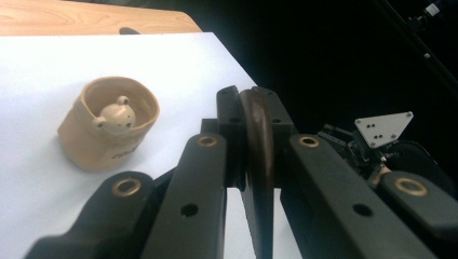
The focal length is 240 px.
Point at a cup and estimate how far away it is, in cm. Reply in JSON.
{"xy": [102, 138], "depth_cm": 21.4}
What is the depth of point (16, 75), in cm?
26.2
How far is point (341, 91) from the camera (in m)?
1.091
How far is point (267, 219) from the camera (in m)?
0.082
